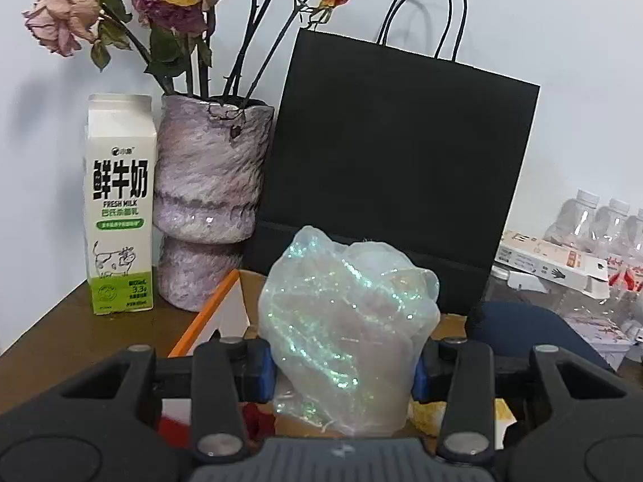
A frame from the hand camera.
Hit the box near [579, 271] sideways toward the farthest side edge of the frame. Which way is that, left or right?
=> Left.
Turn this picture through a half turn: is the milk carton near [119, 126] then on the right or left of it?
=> Right.
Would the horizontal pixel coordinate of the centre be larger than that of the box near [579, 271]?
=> No.
